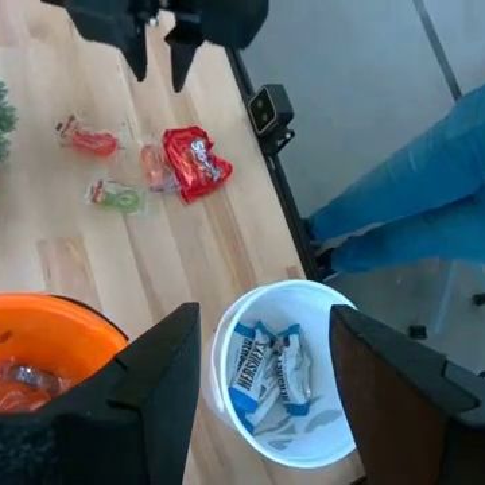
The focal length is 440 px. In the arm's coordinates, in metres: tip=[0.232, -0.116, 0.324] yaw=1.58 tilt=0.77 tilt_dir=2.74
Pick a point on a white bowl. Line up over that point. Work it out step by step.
White bowl: at (284, 377)
Where the gripper would land: (109, 382)
Gap right in the picture ~ 0.164 m
Gap up in the picture ~ 0.005 m
Picture right, in the arm's axes = (cos(yaw), sin(yaw)) = (cos(1.58), sin(1.58)) = (-0.009, 1.000)
Picture up, in the arm's axes = (-sin(yaw), cos(yaw)) = (-1.000, -0.009)
Move = gap right * picture right + gap up * picture up = 0.164 * (-0.009, 1.000) + 0.005 * (-1.000, -0.009) = (-0.006, 0.164) m
New position = tip + move = (0.232, -0.116) + (-0.006, 0.164) = (0.226, 0.048) m
Distance to move = sqrt((-0.006)**2 + 0.164**2) = 0.164 m
Lined up before moving (within 0.02 m)? 0.164 >= 0.02, so no
